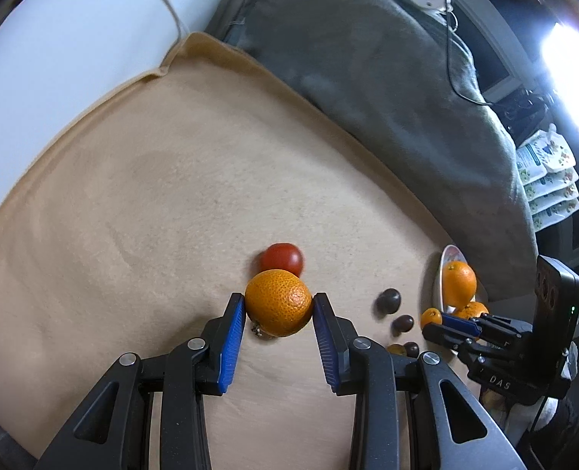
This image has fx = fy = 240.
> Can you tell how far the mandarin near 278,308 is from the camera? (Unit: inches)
4.1 inches.
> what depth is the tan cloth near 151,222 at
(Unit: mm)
142 millimeters.
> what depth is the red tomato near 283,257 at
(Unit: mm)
165 millimeters.
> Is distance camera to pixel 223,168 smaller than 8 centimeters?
No.
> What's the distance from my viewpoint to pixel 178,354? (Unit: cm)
6.6 centimeters.
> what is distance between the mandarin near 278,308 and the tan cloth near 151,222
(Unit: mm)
107 millimeters.
